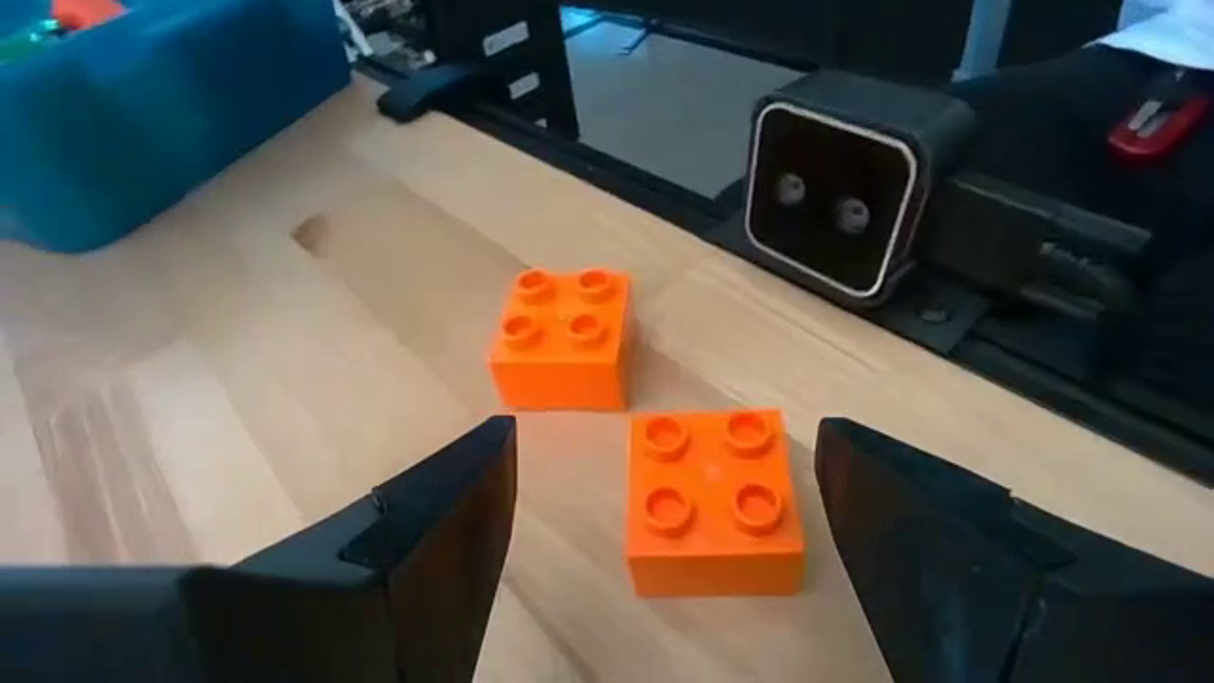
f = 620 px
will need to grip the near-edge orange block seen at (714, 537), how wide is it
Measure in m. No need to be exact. 0.03 meters
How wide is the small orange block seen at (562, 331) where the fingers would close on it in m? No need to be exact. 0.03 meters
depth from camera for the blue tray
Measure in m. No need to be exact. 0.24 meters
